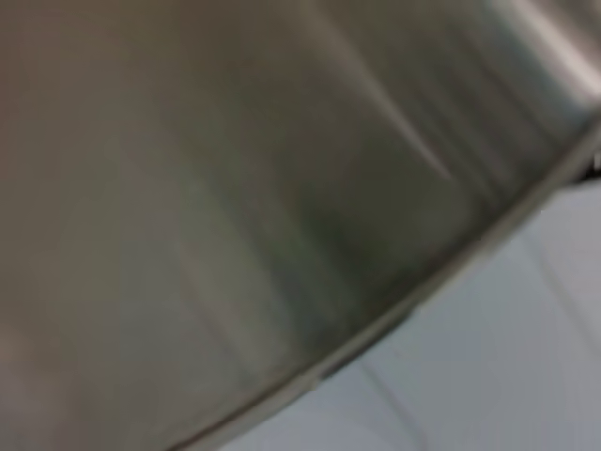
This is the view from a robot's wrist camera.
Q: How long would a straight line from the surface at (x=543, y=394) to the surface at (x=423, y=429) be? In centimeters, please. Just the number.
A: 23.9
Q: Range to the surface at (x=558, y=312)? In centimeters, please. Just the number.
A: 81.5
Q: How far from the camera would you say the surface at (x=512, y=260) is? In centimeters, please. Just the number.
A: 78.5
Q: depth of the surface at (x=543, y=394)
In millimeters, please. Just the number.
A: 728
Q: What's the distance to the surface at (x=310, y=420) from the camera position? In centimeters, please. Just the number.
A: 49.2
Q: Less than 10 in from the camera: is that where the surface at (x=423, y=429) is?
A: Nope.
